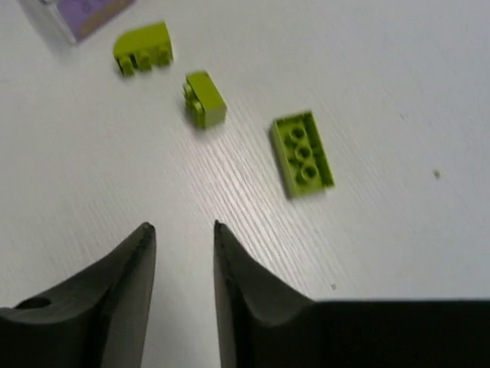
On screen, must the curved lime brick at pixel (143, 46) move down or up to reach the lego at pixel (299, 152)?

Down

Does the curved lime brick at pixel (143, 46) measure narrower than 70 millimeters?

Yep

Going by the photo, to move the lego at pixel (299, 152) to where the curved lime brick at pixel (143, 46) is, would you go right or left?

Left

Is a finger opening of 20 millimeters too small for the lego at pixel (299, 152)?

Yep

